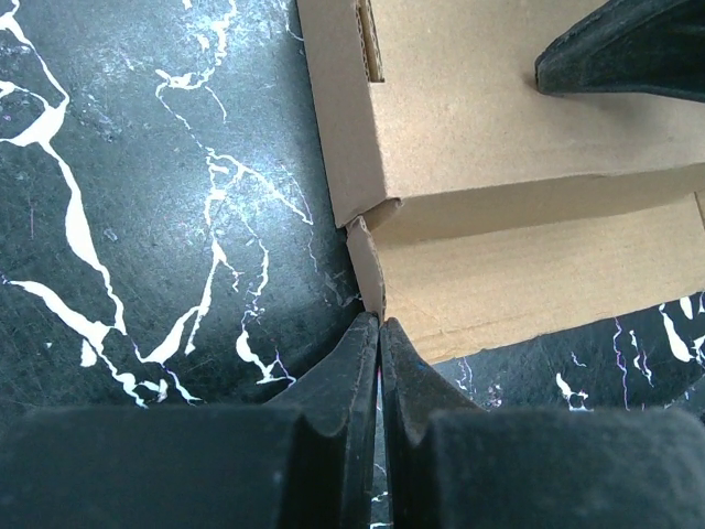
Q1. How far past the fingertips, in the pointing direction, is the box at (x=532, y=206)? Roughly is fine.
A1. The gripper's remaining advance to be level with the box at (x=532, y=206) is 4 cm.

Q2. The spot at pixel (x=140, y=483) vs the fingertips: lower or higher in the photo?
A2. In the photo, the spot at pixel (x=140, y=483) appears lower than the fingertips.

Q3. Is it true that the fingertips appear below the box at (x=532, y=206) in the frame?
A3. Yes.

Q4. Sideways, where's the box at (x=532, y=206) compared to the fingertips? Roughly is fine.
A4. The left/right gap between the gripper fingers and the box at (x=532, y=206) measures 5 cm to the right.

